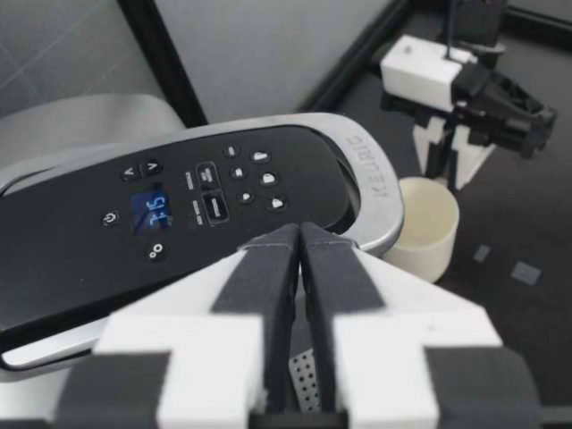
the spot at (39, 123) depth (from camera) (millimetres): 332
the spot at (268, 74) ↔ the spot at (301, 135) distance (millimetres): 330
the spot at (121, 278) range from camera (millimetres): 251
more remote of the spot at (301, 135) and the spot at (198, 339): spot at (301, 135)
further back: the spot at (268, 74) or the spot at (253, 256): spot at (268, 74)
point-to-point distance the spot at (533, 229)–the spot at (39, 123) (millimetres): 453
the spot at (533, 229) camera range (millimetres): 567
